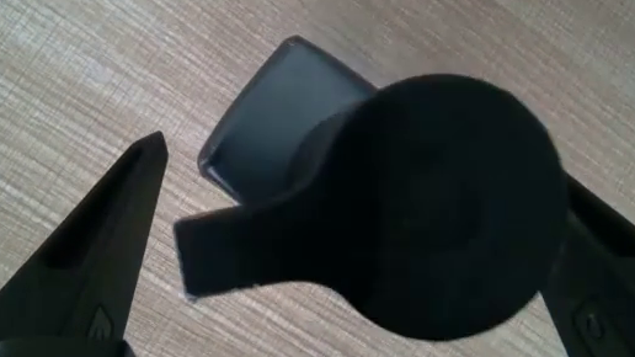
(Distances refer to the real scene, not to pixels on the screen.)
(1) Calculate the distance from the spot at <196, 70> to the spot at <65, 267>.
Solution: 0.122 m.
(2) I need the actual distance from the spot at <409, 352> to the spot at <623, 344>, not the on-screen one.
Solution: 0.134 m.
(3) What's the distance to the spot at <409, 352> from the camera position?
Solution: 0.197 m.
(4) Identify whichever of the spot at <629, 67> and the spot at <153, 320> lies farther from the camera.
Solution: The spot at <629, 67>.
